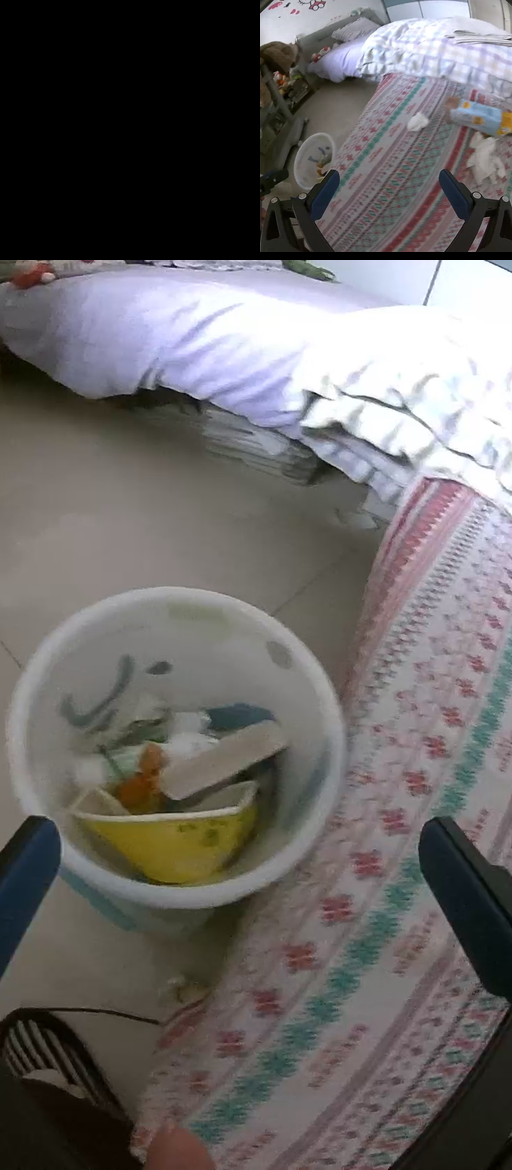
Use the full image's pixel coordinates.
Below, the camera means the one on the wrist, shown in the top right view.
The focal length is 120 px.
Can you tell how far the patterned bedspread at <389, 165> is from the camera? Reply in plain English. The patterned bedspread at <389, 165> sits about 8.5 inches away.
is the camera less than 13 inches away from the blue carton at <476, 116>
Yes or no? yes
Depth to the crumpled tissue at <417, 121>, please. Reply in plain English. About 9.4 inches from the camera.
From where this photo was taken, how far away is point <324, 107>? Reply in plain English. 41.1 inches or so.
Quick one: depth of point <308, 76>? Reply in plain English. The depth is 51.5 inches.
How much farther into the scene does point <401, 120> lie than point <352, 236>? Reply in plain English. Looks like 5.2 inches.
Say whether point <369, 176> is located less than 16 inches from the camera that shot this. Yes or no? yes
